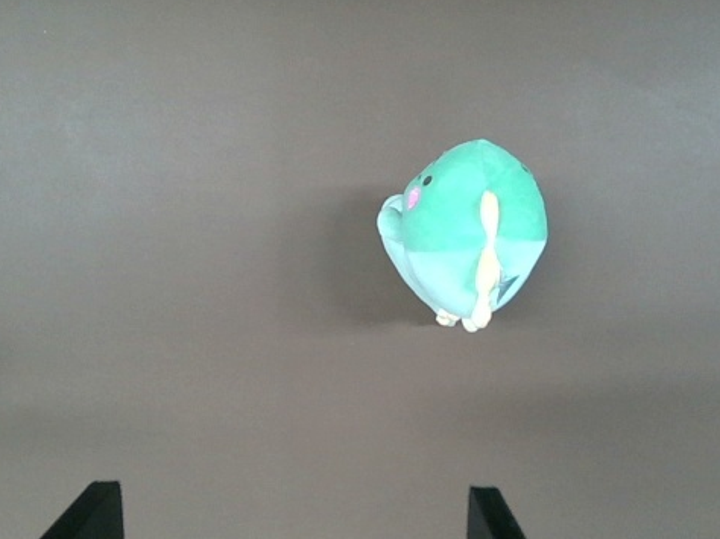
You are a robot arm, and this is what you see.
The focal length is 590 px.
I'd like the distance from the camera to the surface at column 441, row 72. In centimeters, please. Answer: I'd estimate 56.3 cm.
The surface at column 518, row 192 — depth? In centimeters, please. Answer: Roughly 40.5 cm.
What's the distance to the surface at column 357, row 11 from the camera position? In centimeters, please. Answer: Its depth is about 55.6 cm.
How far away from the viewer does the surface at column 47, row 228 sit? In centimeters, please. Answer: Estimated at 57.2 cm.
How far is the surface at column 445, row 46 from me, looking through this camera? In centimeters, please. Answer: Looks like 56.0 cm.
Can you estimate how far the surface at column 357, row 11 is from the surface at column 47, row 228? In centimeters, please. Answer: roughly 36.8 cm
